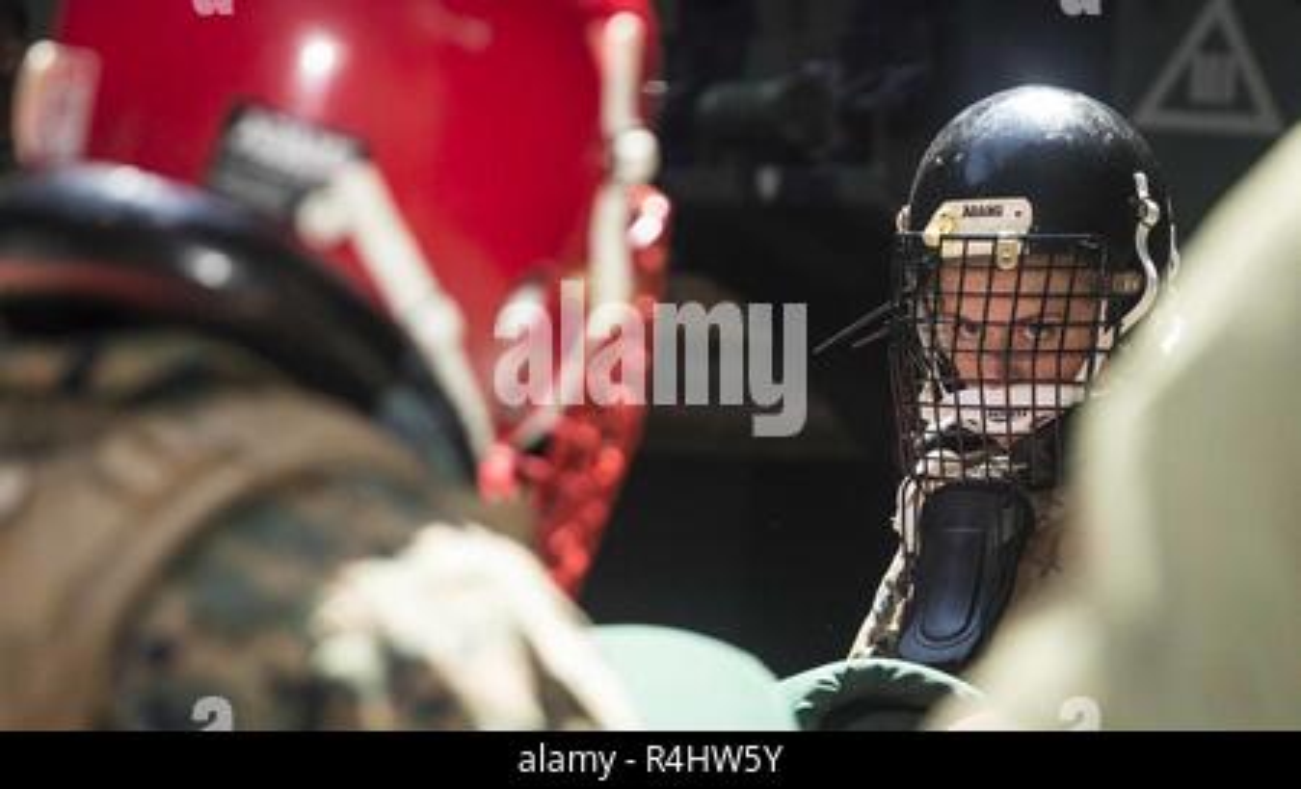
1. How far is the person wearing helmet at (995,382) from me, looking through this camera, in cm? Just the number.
269.7
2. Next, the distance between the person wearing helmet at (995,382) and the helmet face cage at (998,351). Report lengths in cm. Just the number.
2.8
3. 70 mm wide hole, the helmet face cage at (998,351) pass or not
No.
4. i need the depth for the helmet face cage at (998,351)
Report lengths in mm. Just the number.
2698
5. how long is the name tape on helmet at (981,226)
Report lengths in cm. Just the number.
9.8
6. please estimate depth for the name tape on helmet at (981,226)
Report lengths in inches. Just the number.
106.7
